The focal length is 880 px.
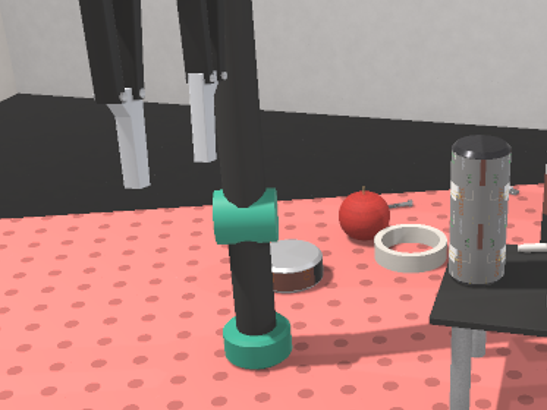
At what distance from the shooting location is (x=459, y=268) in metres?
0.805

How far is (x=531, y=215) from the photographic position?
1.227 meters

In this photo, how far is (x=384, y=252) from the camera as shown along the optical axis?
43.63 inches

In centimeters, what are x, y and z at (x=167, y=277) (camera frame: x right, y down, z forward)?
(-13.2, 9.2, 113.6)

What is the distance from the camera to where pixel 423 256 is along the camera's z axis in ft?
3.581

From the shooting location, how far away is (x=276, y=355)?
36.62 inches

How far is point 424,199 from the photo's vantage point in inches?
51.23

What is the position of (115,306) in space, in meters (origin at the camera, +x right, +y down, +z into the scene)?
(-0.187, 0.122, 1.079)

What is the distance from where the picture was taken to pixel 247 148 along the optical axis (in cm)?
85.1

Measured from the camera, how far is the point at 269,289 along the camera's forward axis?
0.918 m

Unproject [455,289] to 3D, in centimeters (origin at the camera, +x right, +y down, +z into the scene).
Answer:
(16.9, 7.8, 80.6)

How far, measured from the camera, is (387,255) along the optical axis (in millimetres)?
1106
